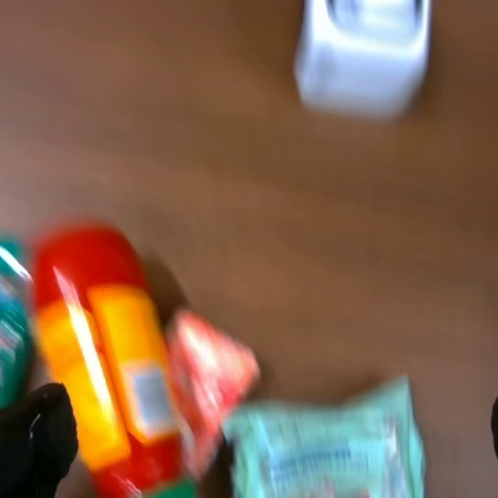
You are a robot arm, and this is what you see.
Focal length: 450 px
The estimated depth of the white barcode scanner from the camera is three hundred twenty-five millimetres.
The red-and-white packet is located one hundred eighty-four millimetres from the end effector's fingertips.
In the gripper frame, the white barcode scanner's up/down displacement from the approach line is fifty-eight millimetres up.
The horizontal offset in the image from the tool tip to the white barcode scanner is fifty-two millimetres right.
